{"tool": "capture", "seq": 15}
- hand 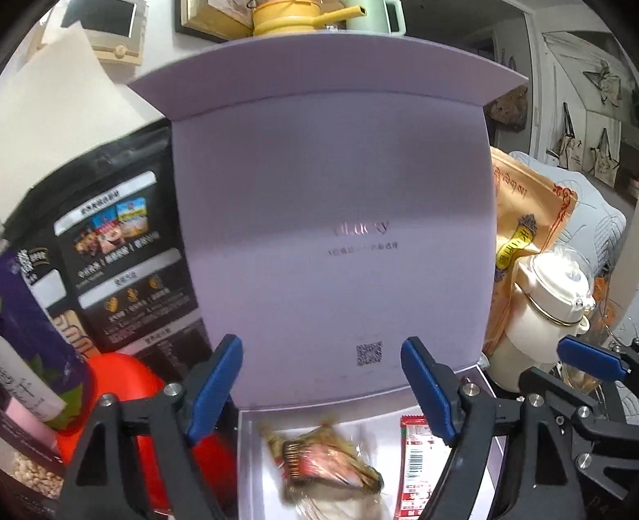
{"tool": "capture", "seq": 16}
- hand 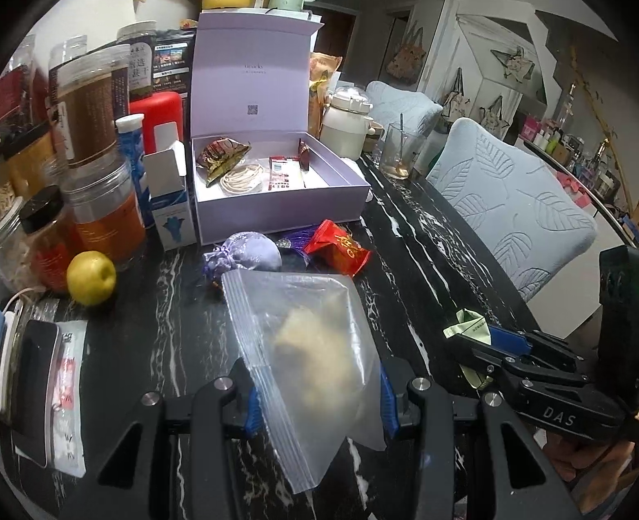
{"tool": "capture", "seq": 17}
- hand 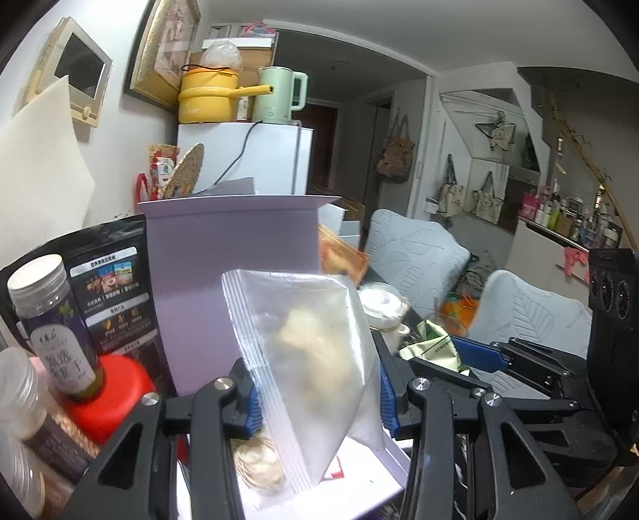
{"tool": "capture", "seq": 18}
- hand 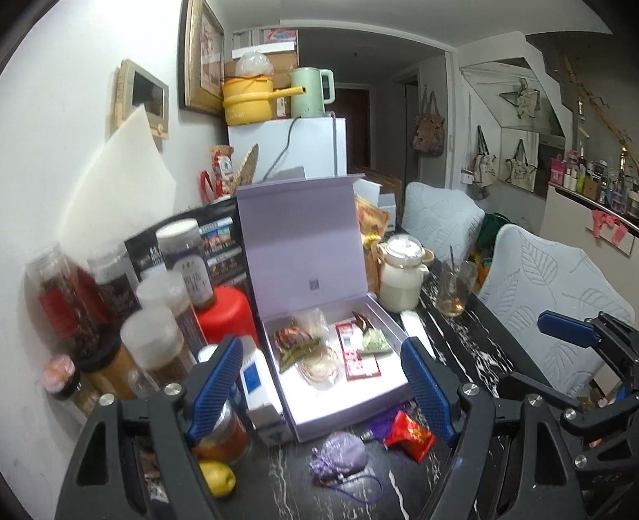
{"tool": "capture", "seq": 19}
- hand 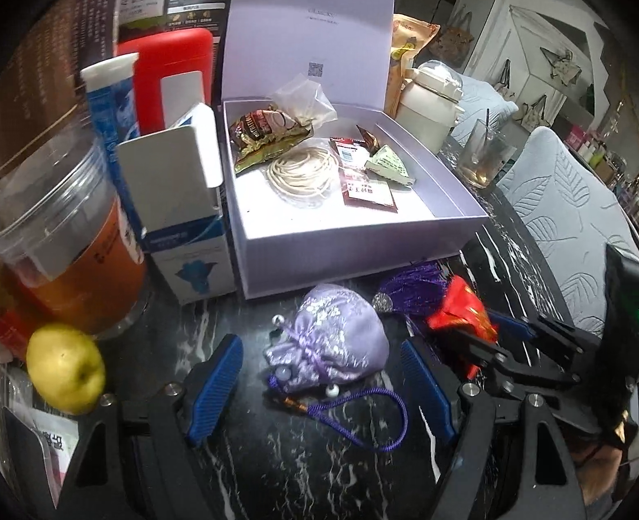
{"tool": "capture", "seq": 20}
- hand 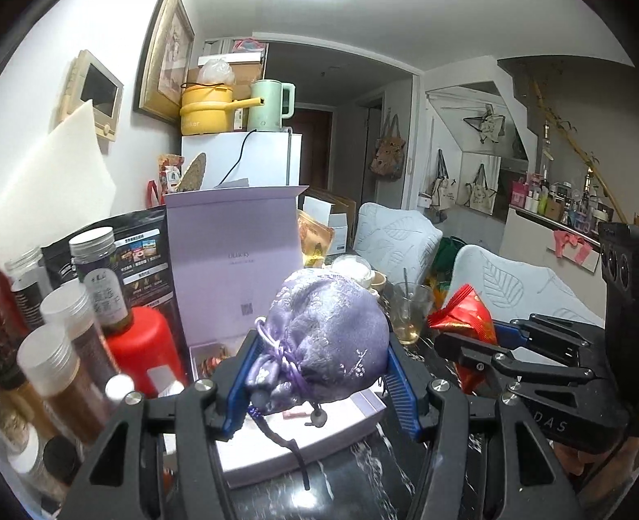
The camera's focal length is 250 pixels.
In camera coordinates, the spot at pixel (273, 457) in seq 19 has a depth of 10.7 centimeters.
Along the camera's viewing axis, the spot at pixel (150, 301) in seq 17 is 23.9 centimeters out.
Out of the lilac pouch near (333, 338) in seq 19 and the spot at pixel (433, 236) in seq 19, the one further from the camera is the spot at pixel (433, 236) in seq 19.
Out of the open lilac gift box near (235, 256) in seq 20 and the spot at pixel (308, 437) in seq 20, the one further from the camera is the open lilac gift box near (235, 256) in seq 20.
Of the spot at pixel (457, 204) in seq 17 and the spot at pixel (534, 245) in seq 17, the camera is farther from the spot at pixel (457, 204) in seq 17.
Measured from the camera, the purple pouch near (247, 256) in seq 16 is 22.5 centimeters away.
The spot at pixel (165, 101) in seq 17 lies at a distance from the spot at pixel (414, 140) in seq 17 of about 190.4 centimeters.
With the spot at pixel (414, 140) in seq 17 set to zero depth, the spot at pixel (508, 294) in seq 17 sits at -145.2 centimeters.
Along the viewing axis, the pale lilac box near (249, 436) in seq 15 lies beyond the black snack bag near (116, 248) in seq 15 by 4.4 centimeters.
